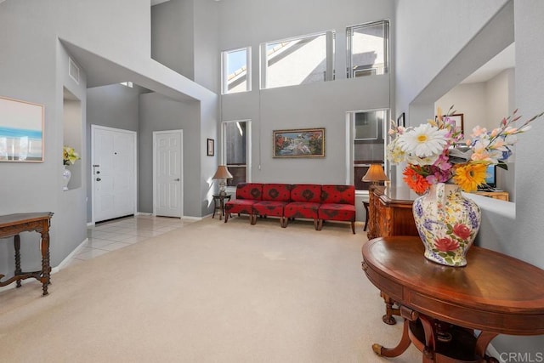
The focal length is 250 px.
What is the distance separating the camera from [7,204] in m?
2.44

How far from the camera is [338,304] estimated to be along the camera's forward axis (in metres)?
2.16

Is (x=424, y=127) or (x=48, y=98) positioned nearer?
(x=424, y=127)

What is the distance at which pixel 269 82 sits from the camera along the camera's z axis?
20.1 ft

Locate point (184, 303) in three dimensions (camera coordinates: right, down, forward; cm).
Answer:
(-78, 107, 218)

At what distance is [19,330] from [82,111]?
3.10 meters

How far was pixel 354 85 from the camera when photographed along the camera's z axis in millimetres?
5348

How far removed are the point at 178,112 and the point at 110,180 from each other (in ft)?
7.23

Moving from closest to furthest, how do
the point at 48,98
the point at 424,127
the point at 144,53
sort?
the point at 424,127, the point at 48,98, the point at 144,53

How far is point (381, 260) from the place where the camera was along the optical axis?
1163mm

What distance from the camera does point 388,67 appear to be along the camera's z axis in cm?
516

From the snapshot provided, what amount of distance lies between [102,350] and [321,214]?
12.4 feet

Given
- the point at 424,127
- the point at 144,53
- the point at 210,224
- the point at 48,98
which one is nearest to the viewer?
the point at 424,127

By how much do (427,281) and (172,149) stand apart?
6044 millimetres

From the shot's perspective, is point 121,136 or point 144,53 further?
point 121,136

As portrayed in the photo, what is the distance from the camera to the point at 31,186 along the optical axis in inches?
103

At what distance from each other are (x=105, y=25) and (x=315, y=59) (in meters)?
4.14

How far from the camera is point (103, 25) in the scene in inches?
133

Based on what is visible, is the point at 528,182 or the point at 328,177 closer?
the point at 528,182

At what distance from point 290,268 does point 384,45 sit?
502 centimetres

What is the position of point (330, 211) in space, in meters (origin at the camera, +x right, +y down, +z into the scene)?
(1.11, 0.57, 4.70)

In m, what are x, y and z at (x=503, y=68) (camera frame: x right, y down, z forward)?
(3.99, -1.95, 4.25)

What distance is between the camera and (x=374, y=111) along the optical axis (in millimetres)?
5340
